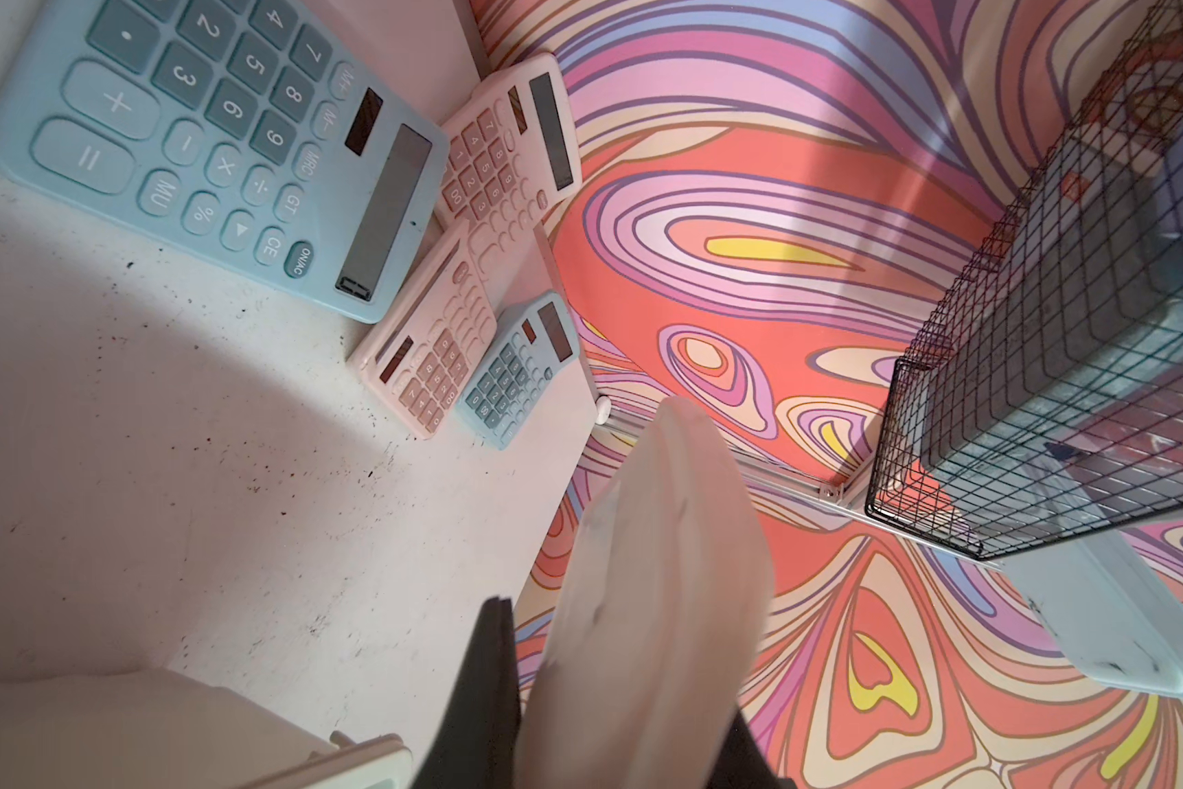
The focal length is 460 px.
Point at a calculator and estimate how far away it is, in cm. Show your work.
Pixel: (535, 344)
Edges: (469, 424), (565, 303)
Span in the image = sqrt((565 - 469)^2 + (424 - 303)^2) = 154 px
Physical span ≈ 14.8 cm
Depth = focal length * physical span / span in the image = 460 * 14.8 / 154 = 44.2 cm
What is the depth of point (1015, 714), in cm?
62.5
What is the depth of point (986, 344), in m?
0.250
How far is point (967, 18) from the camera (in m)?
0.258
